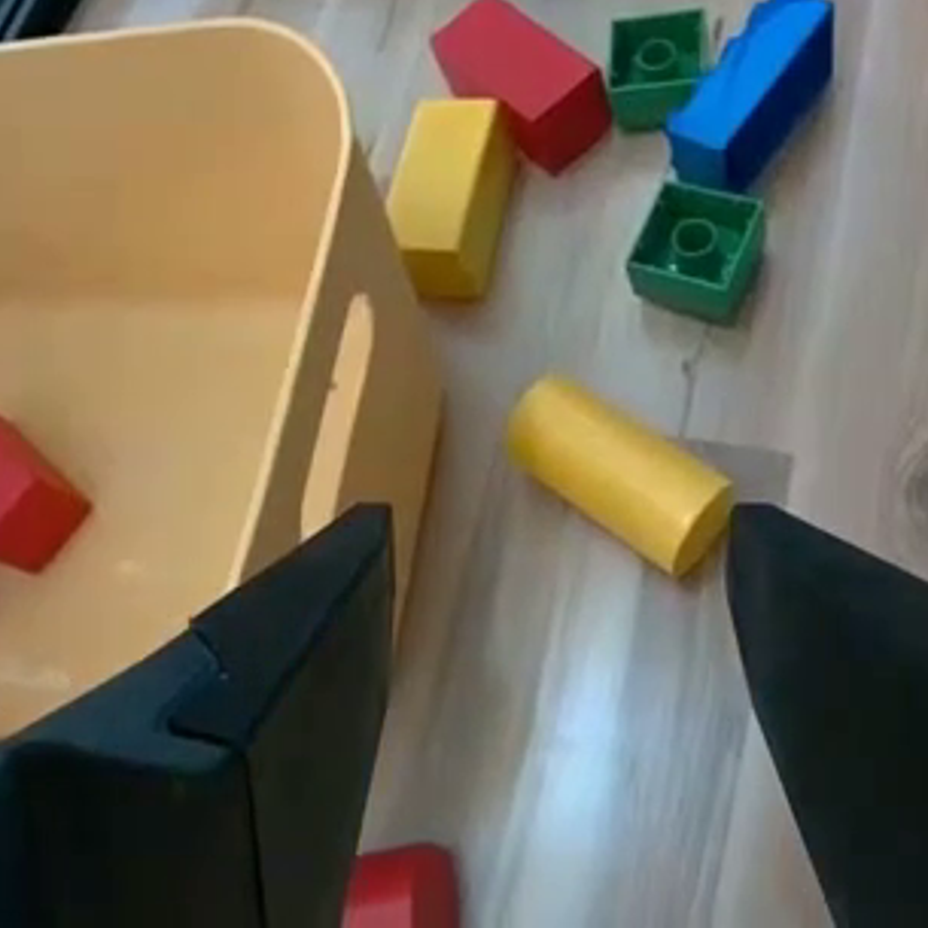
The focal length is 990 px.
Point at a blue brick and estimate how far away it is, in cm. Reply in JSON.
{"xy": [759, 89], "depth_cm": 30.0}
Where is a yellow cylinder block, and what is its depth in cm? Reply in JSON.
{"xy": [597, 457], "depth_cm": 27.0}
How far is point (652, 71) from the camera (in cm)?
33.0
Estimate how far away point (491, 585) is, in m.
0.293
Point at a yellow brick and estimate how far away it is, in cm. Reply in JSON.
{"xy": [454, 162], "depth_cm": 32.6}
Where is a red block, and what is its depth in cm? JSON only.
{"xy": [503, 56], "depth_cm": 34.1}
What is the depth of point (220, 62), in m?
0.255
